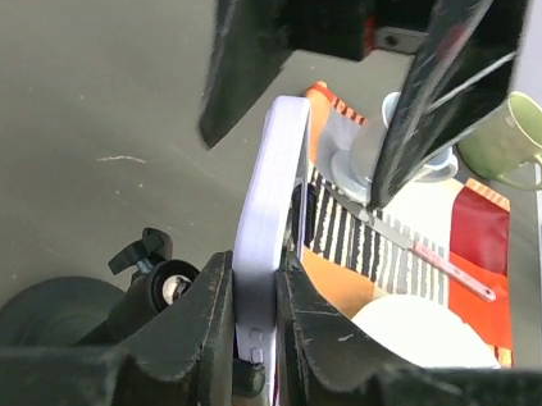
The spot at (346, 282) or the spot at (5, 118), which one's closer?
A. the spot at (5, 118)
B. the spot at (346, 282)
A.
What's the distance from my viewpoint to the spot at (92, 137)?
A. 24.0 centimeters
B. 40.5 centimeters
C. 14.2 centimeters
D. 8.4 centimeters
B.
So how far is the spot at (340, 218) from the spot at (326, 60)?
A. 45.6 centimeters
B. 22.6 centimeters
B.
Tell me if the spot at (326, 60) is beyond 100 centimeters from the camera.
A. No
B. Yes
A.
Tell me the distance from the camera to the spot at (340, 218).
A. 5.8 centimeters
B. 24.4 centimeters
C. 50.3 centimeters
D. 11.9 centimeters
C.
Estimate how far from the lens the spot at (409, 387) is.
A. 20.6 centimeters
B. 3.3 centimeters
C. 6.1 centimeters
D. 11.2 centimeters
B.
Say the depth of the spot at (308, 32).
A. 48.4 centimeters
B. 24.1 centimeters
B.
